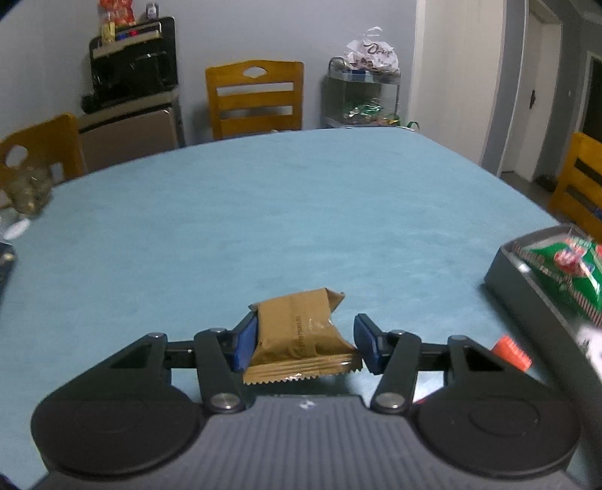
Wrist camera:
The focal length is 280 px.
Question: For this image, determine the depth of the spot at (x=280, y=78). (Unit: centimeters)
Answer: about 106.4 cm

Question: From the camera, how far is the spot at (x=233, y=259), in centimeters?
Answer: about 25.0 cm

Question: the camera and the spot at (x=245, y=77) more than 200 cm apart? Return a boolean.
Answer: false

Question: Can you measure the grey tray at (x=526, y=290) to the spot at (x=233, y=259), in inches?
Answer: about 10.2 in

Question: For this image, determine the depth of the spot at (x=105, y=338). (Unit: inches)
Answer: about 6.8 in

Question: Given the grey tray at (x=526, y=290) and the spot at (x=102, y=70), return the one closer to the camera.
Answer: the grey tray at (x=526, y=290)

